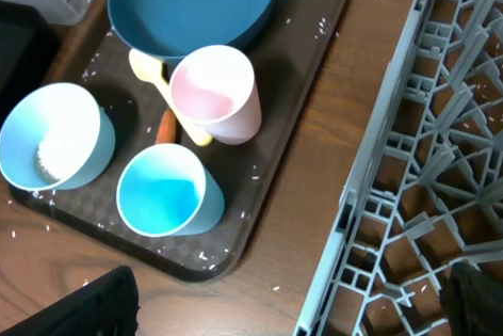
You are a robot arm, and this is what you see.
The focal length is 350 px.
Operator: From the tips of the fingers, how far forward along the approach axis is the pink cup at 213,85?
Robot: 27.2 centimetres
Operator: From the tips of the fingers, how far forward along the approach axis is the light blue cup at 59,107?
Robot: 31.0 centimetres
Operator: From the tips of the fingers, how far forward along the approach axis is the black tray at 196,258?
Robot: 20.2 centimetres
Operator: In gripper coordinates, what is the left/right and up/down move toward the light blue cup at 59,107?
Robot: left by 25.8 centimetres, down by 2.8 centimetres
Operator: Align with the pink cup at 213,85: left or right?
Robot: left
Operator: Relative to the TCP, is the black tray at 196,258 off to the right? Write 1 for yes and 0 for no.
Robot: 0
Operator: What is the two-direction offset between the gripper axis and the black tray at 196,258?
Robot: left by 8.8 centimetres, down by 15.3 centimetres
